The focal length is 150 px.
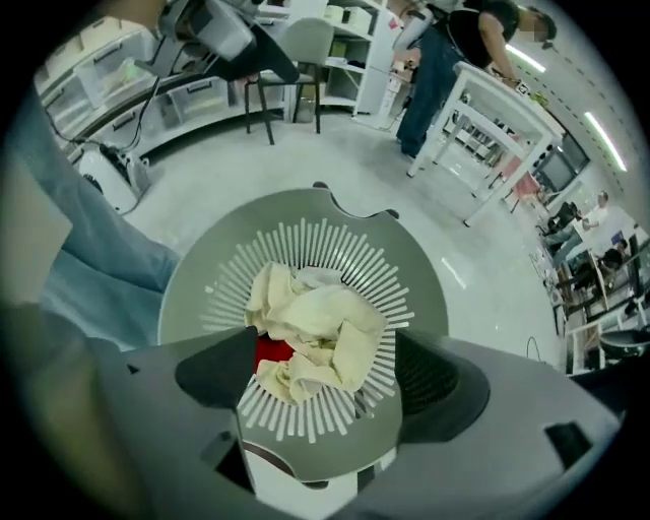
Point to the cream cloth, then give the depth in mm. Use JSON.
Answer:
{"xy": [316, 331], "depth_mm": 256}

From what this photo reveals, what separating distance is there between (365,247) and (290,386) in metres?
0.27

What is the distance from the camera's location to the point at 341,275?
361 mm

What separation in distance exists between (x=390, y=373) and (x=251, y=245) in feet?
1.02

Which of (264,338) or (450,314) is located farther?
(450,314)

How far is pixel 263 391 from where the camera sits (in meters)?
0.20

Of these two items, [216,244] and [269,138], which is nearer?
[216,244]

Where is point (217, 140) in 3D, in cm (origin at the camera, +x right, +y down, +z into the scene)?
(-82.0, -88.4, 86.2)

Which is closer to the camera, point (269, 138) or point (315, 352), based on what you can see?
point (315, 352)

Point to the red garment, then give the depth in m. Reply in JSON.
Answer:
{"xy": [271, 352], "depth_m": 0.259}

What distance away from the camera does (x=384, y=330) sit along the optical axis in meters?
0.26

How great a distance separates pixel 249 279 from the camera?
300 mm

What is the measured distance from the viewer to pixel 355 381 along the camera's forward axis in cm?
20.1

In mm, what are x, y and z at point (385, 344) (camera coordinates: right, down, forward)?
(106, 157, 237)

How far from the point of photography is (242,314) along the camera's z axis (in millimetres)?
286

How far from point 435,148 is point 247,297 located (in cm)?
249.9

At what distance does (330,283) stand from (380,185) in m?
0.70

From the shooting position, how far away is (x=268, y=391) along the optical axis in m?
0.18

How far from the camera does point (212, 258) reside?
0.20 metres
